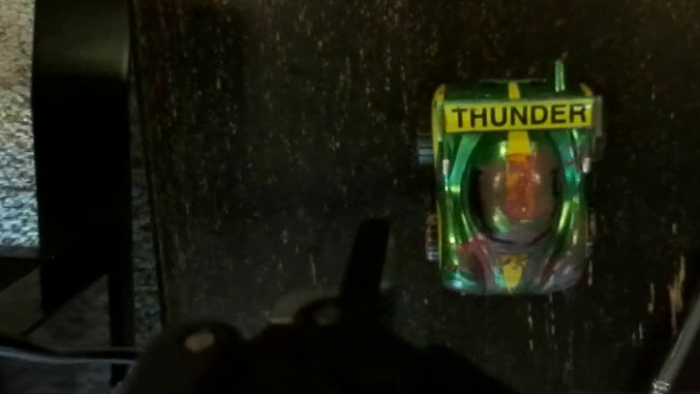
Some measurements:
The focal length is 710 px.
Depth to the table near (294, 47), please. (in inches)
~10.2in
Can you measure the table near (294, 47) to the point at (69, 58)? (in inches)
~13.7in
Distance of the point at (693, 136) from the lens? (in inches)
~10.0in
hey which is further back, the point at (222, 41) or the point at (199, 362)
the point at (222, 41)
